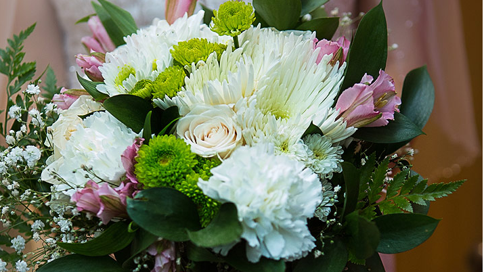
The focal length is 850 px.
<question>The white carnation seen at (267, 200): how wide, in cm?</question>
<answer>My estimate is 7.2 centimeters.</answer>
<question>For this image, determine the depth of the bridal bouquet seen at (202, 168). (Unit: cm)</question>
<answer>Roughly 50.9 centimeters from the viewpoint.</answer>
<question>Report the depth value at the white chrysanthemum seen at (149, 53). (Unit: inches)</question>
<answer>That's 22.1 inches.</answer>
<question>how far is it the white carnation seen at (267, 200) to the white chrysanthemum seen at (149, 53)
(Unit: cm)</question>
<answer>Somewhere around 14.7 centimeters.</answer>
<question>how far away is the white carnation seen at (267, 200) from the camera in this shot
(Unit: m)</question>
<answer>The camera is 0.484 meters from the white carnation seen at (267, 200).</answer>
